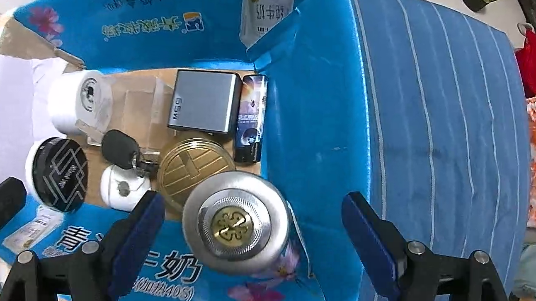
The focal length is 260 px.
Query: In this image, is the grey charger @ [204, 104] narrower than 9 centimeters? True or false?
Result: True.
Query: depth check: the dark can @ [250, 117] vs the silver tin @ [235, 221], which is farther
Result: dark can
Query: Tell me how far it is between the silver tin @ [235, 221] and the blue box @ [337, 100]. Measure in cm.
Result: 9.2
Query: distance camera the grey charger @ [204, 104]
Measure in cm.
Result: 20.7
